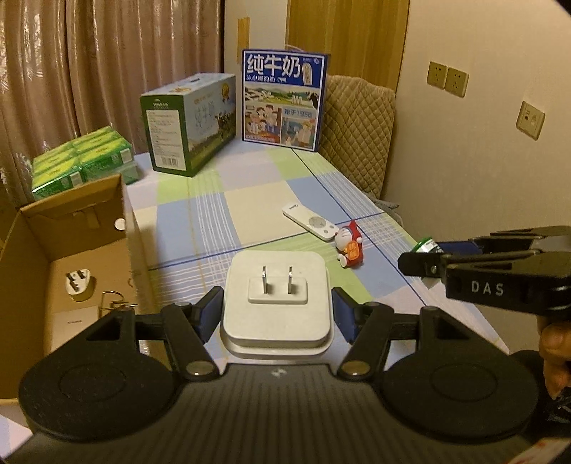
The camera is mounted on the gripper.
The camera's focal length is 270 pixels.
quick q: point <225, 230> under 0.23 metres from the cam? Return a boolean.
false
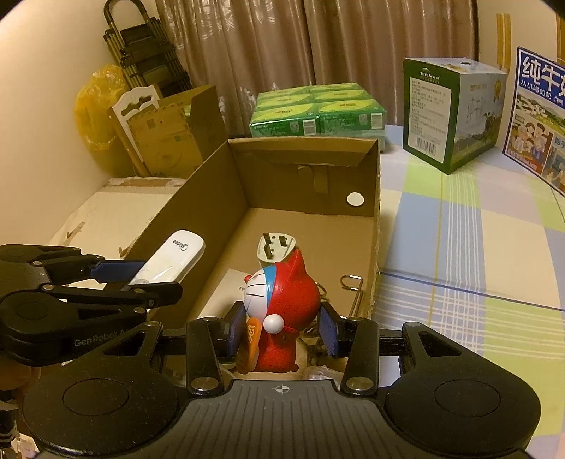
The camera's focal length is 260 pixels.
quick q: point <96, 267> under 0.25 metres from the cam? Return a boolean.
true
